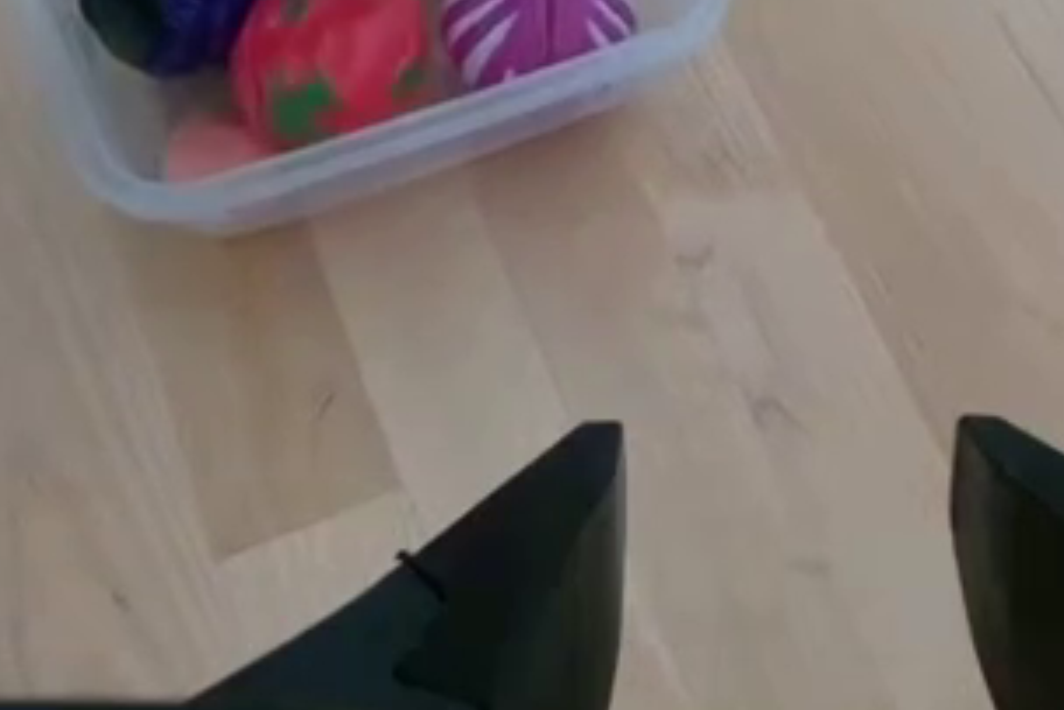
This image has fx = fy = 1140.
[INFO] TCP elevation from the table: 193 mm
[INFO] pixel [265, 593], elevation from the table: 0 mm
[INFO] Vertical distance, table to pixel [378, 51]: 47 mm
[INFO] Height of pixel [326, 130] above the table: 42 mm
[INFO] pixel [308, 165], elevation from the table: 51 mm
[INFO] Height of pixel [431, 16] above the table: 37 mm
